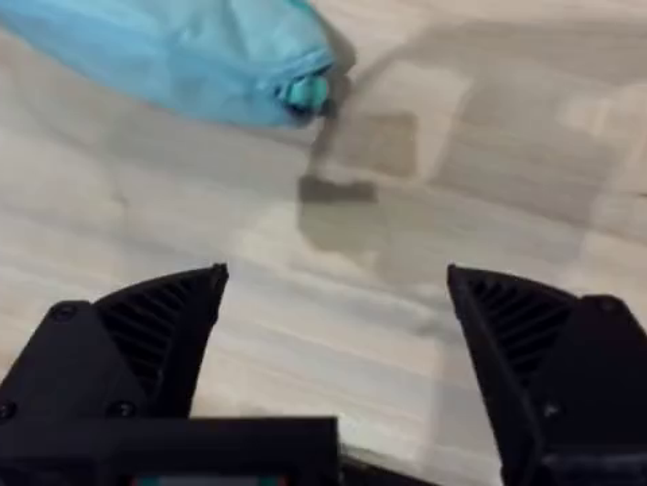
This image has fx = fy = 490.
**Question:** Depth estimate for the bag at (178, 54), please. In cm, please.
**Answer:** 25.8 centimetres

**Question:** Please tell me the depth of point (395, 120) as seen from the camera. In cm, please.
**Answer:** 32.7 centimetres

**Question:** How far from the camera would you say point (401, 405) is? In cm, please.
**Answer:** 40.0 centimetres

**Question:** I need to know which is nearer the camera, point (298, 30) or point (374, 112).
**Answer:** point (298, 30)

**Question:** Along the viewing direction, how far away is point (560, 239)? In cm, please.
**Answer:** 33.7 centimetres

